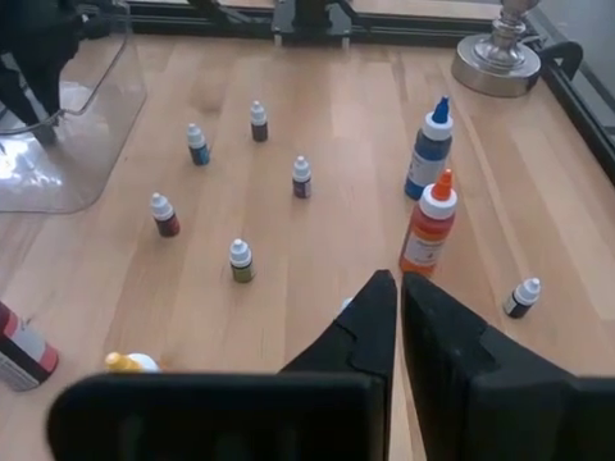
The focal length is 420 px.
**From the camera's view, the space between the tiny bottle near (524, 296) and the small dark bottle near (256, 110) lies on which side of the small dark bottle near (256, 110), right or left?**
Right.

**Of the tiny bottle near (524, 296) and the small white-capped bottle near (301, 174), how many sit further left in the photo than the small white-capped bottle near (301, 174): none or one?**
None.

